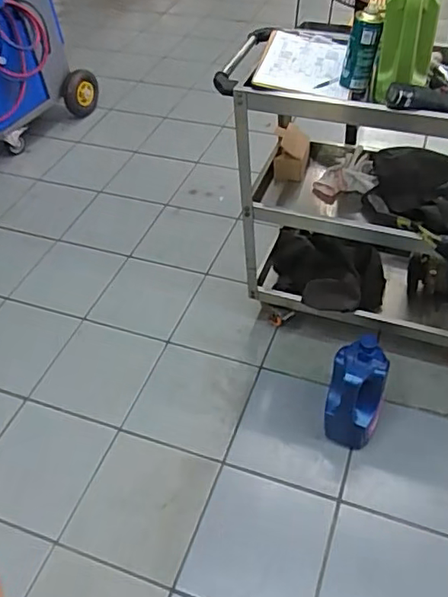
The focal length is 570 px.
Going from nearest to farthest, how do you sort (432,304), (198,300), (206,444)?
1. (206,444)
2. (432,304)
3. (198,300)

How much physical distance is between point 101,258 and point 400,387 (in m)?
1.167

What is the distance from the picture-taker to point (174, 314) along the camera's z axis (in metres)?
1.926

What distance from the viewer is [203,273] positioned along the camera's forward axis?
2.007 metres

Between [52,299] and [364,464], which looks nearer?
[364,464]

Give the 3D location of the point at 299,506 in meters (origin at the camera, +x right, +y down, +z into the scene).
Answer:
(0.193, 0.518, 1.472)

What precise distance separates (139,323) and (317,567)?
91.2 cm

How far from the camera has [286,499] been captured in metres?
1.487

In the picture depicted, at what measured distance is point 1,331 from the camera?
1937mm

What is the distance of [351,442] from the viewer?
148.6cm

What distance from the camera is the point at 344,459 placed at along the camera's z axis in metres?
1.529

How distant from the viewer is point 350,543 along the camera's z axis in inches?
55.65

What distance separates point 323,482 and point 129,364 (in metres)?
0.685

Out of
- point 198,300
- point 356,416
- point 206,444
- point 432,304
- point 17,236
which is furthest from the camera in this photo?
point 17,236

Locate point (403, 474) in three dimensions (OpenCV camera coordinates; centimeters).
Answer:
(46.4, 44.8, 148.7)

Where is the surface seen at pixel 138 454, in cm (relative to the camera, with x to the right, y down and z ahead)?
(-23.0, 42.0, 160.4)

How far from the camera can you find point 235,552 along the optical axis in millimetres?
1423

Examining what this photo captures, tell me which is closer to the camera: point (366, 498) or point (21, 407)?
point (366, 498)

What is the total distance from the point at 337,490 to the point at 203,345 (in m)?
0.598

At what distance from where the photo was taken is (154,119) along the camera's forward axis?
280.6 centimetres

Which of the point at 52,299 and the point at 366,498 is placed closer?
the point at 366,498

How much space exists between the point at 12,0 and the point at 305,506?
229.1 centimetres

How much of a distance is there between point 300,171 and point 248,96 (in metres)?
0.404
